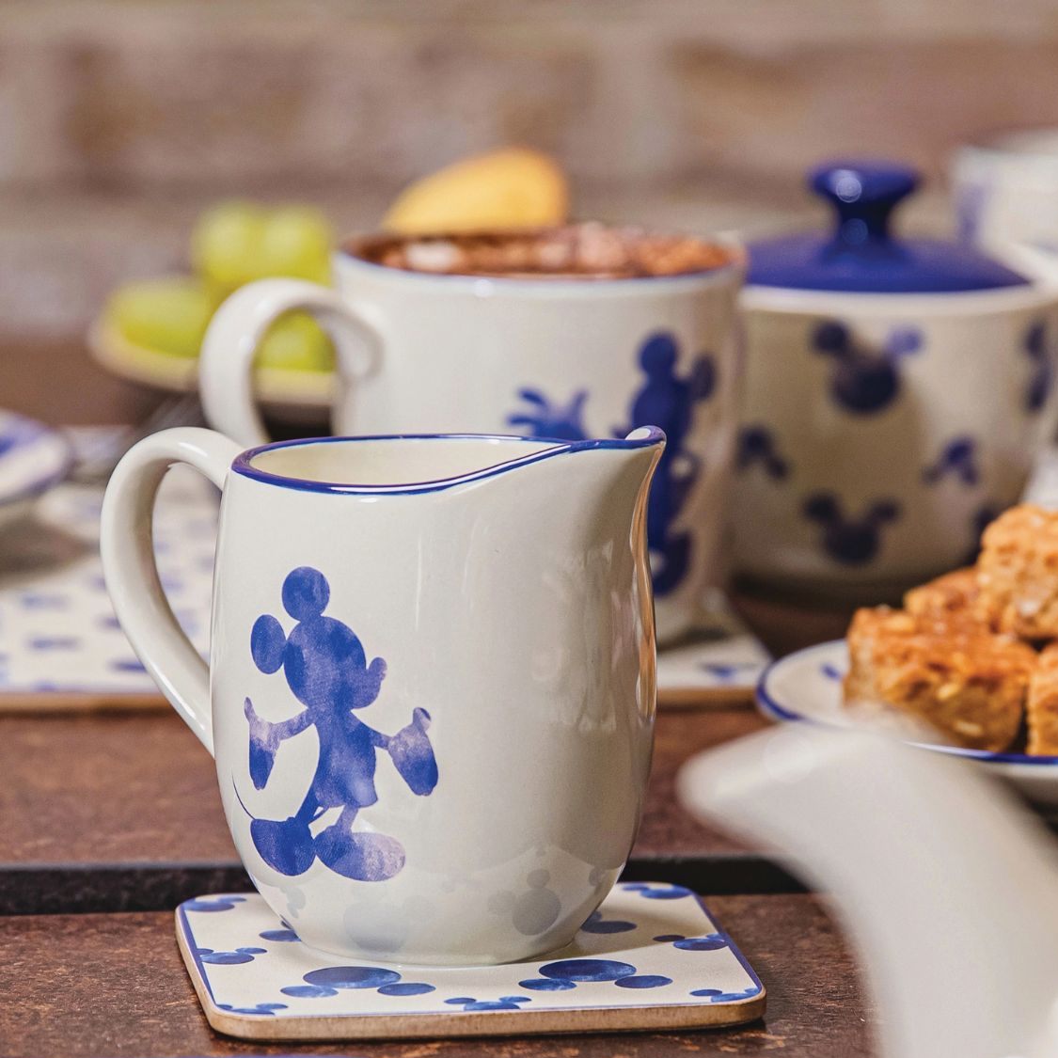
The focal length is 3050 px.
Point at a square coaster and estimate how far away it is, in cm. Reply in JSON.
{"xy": [546, 993], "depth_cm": 60.2}
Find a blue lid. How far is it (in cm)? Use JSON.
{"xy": [871, 244], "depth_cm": 86.6}
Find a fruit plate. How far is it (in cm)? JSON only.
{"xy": [181, 373], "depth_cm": 99.8}
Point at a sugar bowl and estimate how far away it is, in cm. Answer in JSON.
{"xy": [888, 394], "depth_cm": 83.9}
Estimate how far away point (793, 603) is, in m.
0.857
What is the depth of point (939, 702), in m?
0.686
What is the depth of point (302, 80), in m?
1.442
